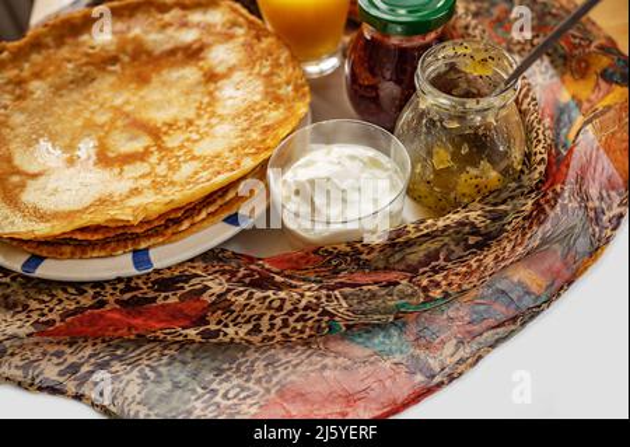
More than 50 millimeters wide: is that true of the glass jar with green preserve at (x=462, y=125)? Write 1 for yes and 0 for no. 1
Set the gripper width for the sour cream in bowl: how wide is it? I'd put it at 91 millimeters.
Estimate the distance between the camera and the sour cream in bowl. Looks like 776 millimeters.
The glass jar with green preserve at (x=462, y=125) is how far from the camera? Around 766 millimeters.
